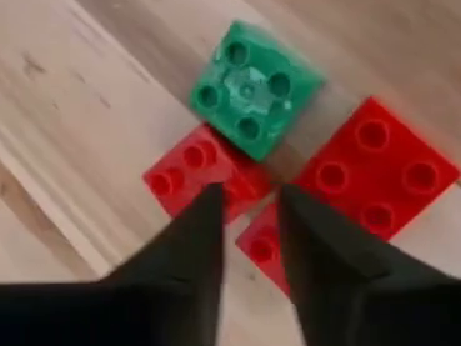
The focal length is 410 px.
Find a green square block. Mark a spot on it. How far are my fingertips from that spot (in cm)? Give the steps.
Where the fingertips would meet: pixel (258, 198), depth ≈ 10.9 cm
Green square block: pixel (254, 90), depth ≈ 12.2 cm
Ahead = object depth - fingertip depth = 12.2 - 10.9 = 1.3 cm
Right of the fingertips ≈ 0.0 cm
Down from the fingertips ≈ -3.0 cm
Distance = sqrt(ahead^2 + right^2 + down^2) = sqrt(1.3^2 + 0.0^2 + (-3.0)^2) = 3.3 cm
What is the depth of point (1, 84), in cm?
19.6
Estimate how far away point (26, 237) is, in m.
0.202
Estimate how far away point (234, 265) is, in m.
0.159
